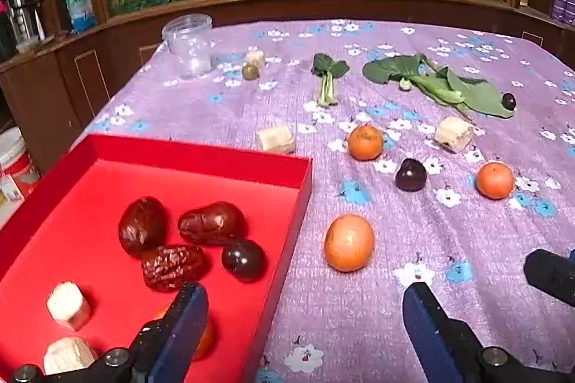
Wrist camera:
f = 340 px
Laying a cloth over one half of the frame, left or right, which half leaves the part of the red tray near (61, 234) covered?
left
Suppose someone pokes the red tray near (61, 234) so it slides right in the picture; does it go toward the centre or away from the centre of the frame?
toward the centre
